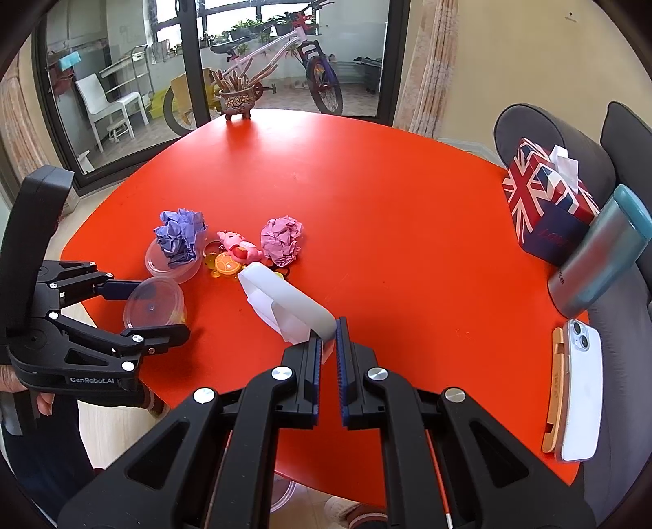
Prompt: Based on this photo, what's the distance between the spot at (234, 342) and the spot at (388, 418)? Report lengths in inches. Roughly is fine. Just the number.
Response: 6

Prompt: Give me the range from the camera to the spot at (234, 342). Report lengths in inches. Roughly is fine. Just the number.
Response: 7

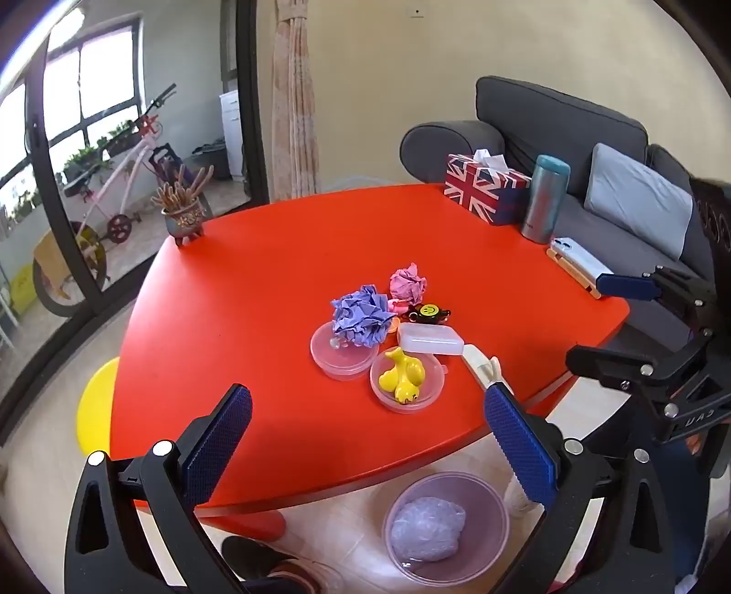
Prompt: Based on this photo, what's the distance between the spot at (596, 269) and the spot at (276, 111)? Report lengths in inches. Roughly is fine. Just the number.
Response: 56

Prompt: Give me the range from the camera to the spot at (396, 400). Report lengths in inches. Roughly is fine. Just the number.
Response: 8

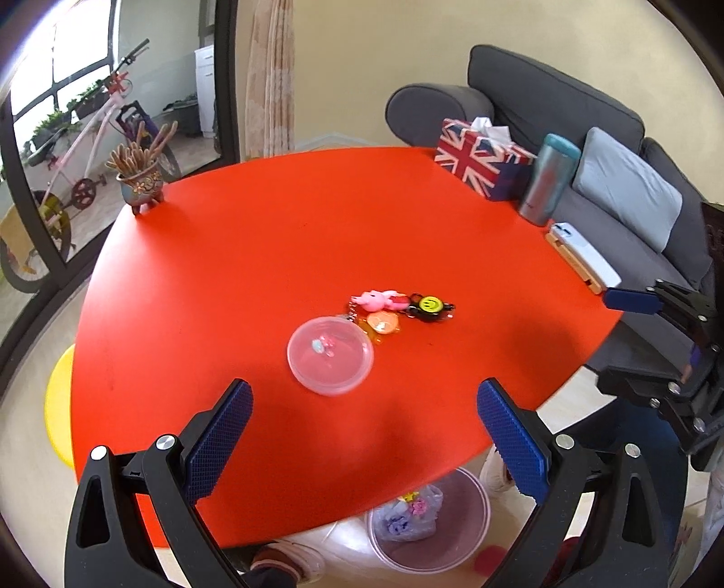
Prompt: Based on this photo, what's the distance between the spot at (180, 251) and the spot at (471, 424)? Report lengths in inches. Roughly is fine. Just the number.
Response: 14

Prompt: Give me the range from the camera to the spot at (180, 251). Report lengths in inches. Roughly is fine. Just the number.
Response: 11

